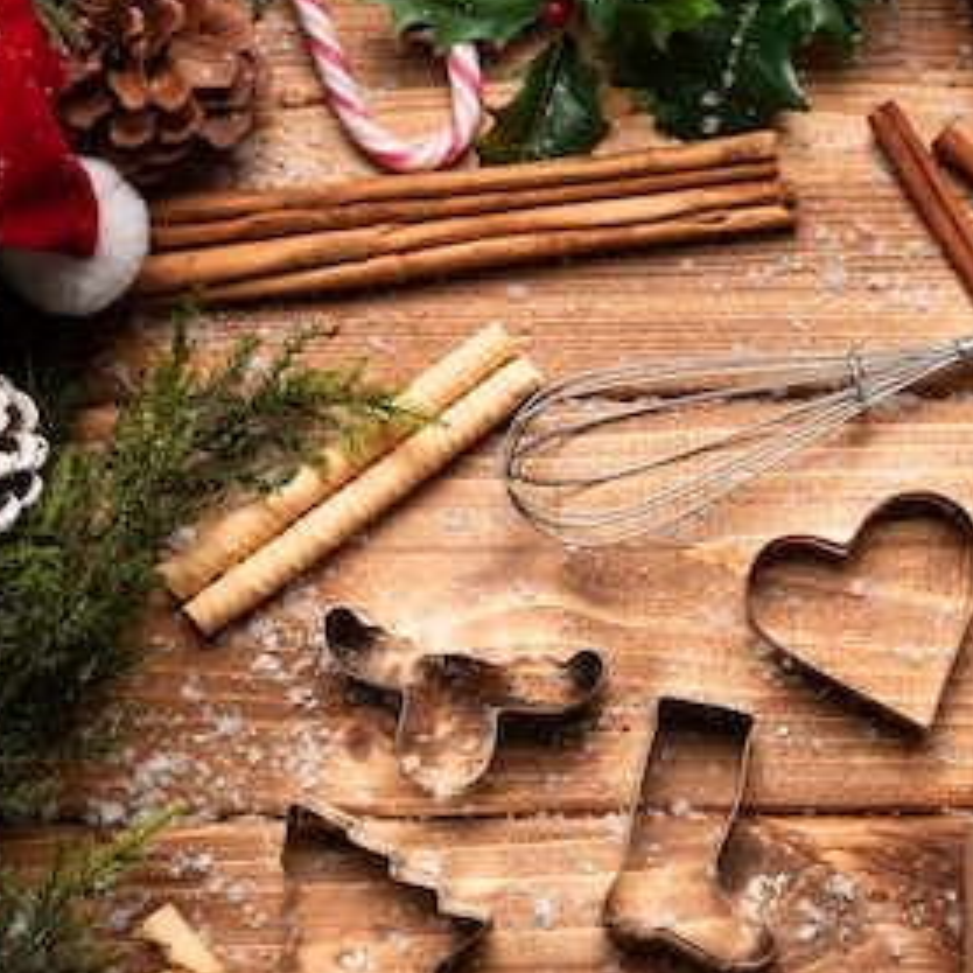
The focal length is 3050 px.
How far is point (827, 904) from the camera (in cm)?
90.5
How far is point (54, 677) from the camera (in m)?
0.880
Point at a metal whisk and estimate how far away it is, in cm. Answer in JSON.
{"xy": [733, 446], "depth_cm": 91.2}
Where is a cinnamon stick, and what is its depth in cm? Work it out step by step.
Location: (428, 236)
Opposite edges: (134, 285), (778, 187)
Apparent span = √((778 - 134)² + (285 - 187)²) = 651 px
Physical span ≈ 19.3 cm
Distance = focal length · physical span / apparent span = 3050 · 19.3 / 651 = 90.4 cm
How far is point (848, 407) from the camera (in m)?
0.910
